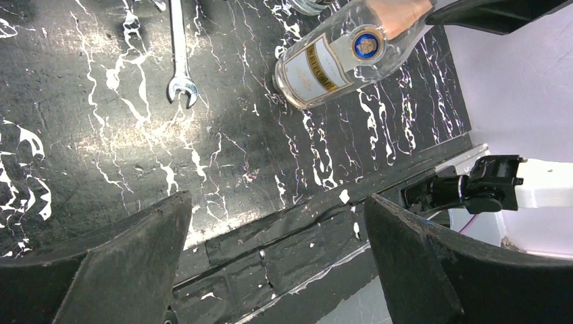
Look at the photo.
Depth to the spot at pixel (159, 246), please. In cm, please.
11.3 cm
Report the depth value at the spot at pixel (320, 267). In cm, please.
40.0 cm
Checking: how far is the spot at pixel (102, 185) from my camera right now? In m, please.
0.269 m
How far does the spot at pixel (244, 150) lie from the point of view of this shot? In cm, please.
35.6 cm
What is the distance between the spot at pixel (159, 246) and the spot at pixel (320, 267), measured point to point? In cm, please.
32.4 cm
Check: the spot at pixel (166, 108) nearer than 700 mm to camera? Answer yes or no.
Yes
